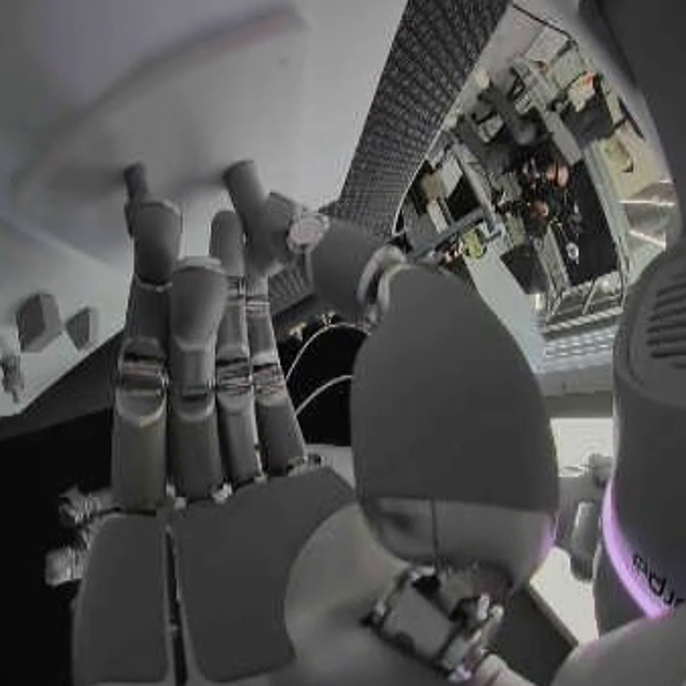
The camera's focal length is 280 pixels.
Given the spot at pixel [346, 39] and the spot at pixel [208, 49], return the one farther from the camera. spot at pixel [346, 39]
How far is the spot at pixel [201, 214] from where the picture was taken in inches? 5
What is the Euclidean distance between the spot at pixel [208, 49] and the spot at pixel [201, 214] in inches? 3
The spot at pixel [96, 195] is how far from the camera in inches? 3
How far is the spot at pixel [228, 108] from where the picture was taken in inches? 3
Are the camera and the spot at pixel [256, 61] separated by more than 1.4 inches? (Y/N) Y
